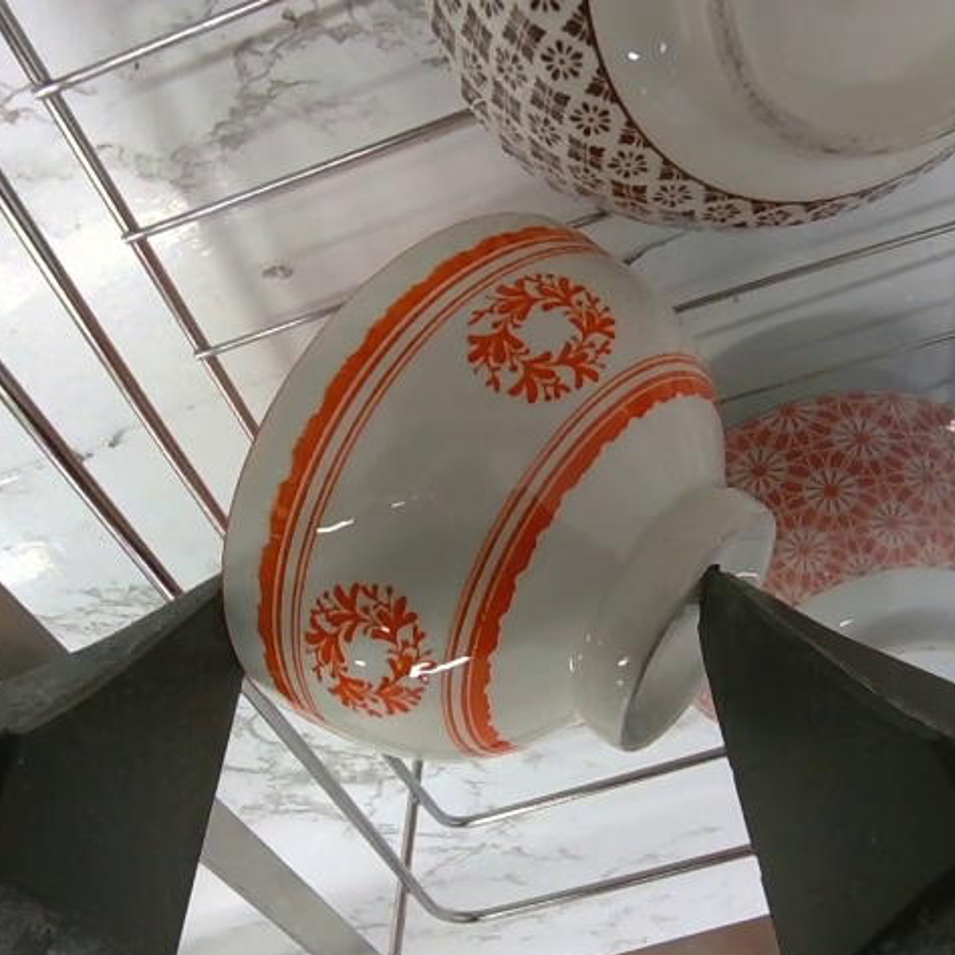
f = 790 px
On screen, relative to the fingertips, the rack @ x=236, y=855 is lower.
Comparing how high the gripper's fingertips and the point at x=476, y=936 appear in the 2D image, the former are higher.
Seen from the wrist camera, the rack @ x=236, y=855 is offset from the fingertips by 5 cm to the left.
